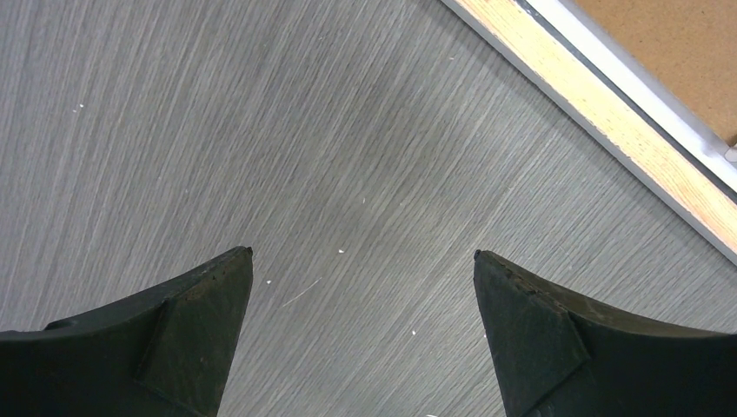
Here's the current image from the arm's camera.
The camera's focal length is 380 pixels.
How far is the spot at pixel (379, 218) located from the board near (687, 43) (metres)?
0.169 m.
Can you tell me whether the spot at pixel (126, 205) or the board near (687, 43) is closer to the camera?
The board near (687, 43).
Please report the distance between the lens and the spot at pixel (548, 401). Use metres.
0.088 m.
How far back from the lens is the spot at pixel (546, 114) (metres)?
0.198 m.
